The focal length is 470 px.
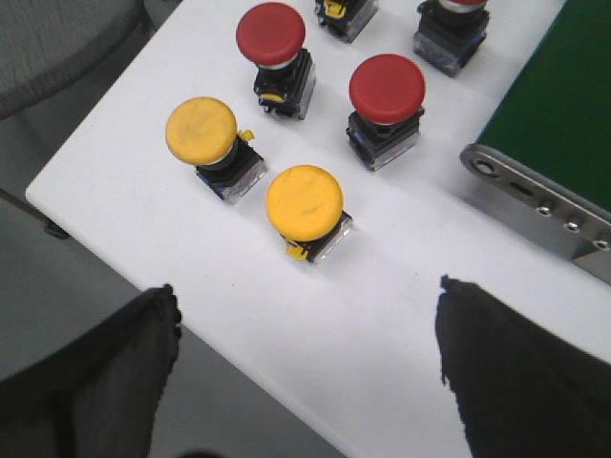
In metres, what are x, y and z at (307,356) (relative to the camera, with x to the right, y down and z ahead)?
(0.001, 0.087, 0.275)

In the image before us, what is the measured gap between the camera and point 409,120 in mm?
266

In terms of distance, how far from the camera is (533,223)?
0.927 feet

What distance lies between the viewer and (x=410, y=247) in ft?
0.942

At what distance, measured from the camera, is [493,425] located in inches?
3.65

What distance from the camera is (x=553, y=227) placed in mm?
280

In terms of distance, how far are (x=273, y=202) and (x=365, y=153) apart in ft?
0.283

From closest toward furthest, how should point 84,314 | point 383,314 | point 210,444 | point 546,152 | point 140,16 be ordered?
1. point 546,152
2. point 383,314
3. point 140,16
4. point 210,444
5. point 84,314

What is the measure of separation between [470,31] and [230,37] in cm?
16.6

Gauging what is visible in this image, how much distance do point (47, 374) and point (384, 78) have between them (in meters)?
0.205

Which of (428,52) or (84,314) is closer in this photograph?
(428,52)

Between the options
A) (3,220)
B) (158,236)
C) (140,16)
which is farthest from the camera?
(3,220)

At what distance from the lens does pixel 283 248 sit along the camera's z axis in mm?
296

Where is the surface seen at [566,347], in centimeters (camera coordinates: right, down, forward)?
(4.5, 2.4, 8.1)

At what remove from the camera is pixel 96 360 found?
0.079 m

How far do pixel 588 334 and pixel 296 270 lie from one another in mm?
169

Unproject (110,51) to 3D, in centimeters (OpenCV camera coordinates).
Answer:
(-31.4, -25.1, 75.5)

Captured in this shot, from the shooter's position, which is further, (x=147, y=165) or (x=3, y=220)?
(x=3, y=220)

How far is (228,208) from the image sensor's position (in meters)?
0.307

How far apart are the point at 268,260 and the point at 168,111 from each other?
0.131 metres

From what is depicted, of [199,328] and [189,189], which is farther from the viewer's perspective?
[189,189]

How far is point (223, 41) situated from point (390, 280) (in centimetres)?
20.7

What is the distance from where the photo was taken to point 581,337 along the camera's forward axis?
26.3 centimetres
